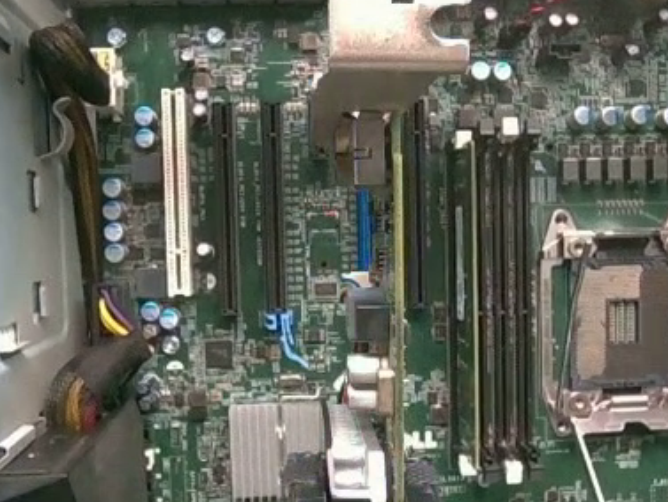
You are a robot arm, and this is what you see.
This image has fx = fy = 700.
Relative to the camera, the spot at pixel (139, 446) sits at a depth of 10.7 inches.
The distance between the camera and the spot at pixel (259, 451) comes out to 11.8 inches.
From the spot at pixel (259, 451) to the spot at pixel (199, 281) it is 3.1 inches.
